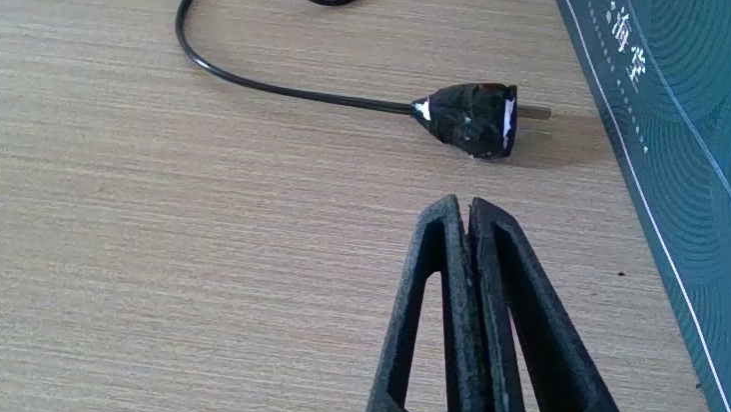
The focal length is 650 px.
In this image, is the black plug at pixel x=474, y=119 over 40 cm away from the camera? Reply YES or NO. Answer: NO
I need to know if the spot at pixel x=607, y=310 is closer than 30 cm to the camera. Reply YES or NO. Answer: YES
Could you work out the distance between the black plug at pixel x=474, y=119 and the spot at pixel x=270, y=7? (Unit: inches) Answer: It's about 5 in.
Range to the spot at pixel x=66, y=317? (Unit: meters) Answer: The spot at pixel x=66, y=317 sits about 0.25 m away.
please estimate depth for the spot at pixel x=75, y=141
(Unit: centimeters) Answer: Its depth is about 29 cm.
